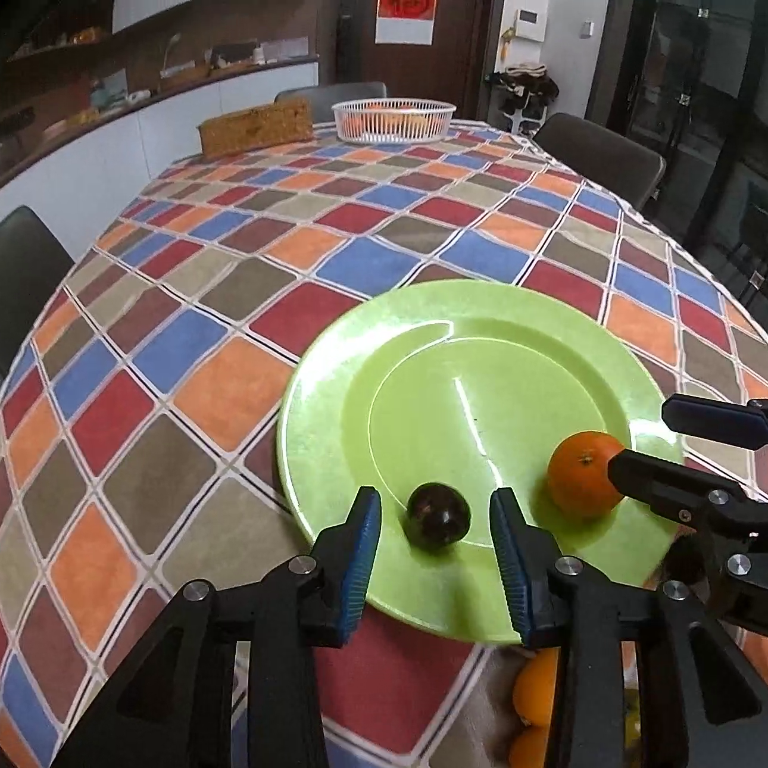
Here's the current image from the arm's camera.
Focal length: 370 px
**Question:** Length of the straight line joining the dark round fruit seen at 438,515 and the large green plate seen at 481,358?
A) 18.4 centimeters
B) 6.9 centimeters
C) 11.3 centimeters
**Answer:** C

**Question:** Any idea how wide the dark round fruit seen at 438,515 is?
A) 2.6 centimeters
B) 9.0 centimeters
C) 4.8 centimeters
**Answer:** A

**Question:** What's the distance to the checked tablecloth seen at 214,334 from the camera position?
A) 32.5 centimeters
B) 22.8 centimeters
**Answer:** B

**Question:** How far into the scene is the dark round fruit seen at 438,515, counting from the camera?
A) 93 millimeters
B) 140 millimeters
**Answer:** B

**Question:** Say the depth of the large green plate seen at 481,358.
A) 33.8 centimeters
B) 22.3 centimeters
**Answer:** B

